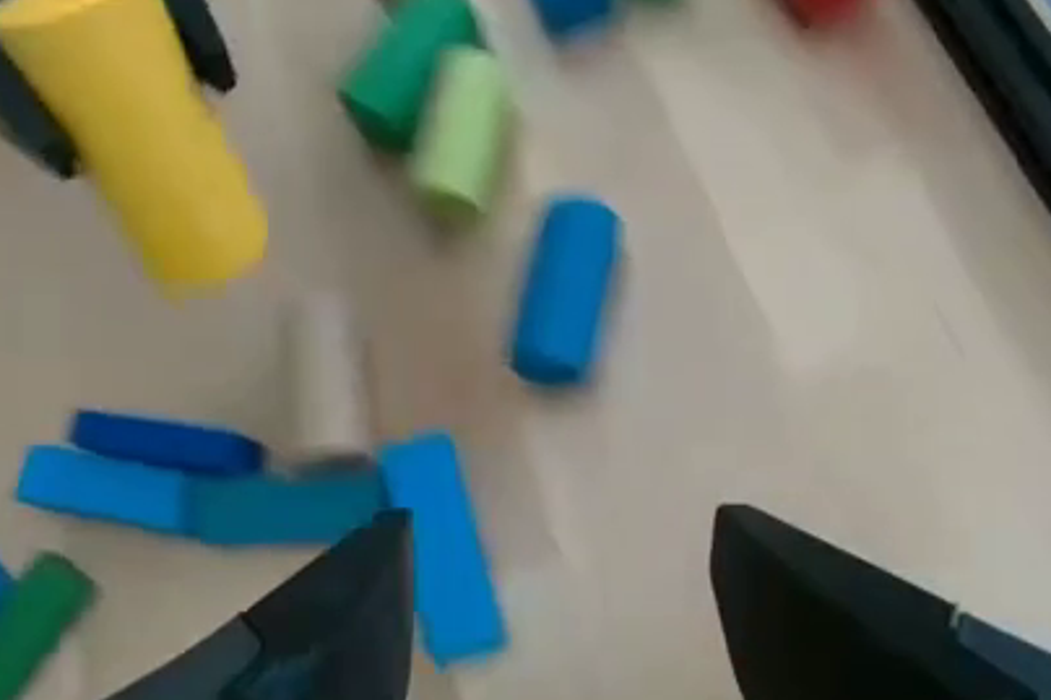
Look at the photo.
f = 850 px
Turn the picture a quarter turn counterclockwise: would the yellow cylinder at pixel 87,27 be above or below the green cylinder at pixel 461,136? Answer: Below.
Suppose the yellow cylinder at pixel 87,27 and the green cylinder at pixel 461,136 swapped spots. In the image, which side of the yellow cylinder at pixel 87,27 would the green cylinder at pixel 461,136 then be on: right or left? Answer: Left.
If depth keying removed only the more distant of the yellow cylinder at pixel 87,27 and the green cylinder at pixel 461,136, would the green cylinder at pixel 461,136 stay in the picture? Answer: No.
